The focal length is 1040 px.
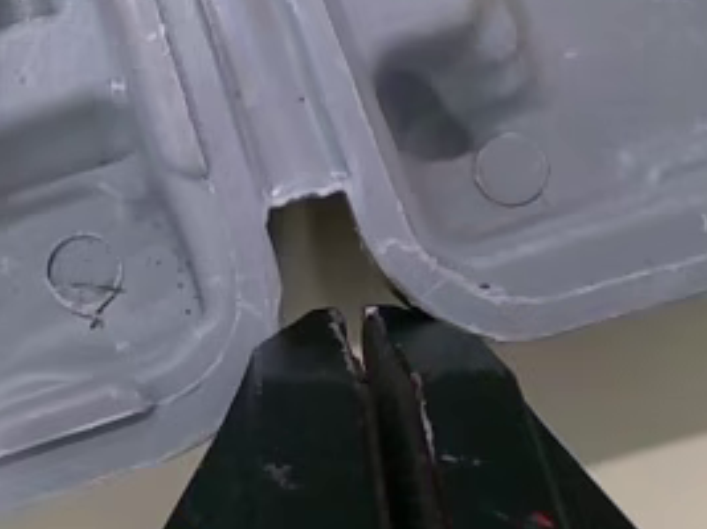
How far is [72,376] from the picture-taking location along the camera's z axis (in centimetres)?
10.1

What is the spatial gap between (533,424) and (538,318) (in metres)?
0.02

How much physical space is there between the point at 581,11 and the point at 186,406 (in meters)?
0.06

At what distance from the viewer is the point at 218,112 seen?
9.5 centimetres

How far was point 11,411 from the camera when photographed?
96 millimetres

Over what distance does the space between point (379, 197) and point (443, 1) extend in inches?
0.84

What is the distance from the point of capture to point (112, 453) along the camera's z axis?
0.301 feet

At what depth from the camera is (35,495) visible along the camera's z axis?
0.09m

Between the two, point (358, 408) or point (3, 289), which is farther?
point (3, 289)

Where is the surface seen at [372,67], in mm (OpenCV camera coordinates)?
(2, -19, 100)

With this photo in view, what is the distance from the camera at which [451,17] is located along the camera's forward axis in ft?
0.33

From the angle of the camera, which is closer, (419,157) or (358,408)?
(358,408)

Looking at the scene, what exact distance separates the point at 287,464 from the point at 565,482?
0.02m

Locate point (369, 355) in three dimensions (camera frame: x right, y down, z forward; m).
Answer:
(0.001, 0.008, 0.092)

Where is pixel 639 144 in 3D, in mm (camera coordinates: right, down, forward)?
(30, -13, 113)

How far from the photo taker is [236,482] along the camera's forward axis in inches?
2.80

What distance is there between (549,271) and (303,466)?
0.113 ft

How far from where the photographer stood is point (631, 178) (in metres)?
0.11

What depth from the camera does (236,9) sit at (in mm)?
98

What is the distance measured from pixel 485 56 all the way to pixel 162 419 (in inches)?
1.90
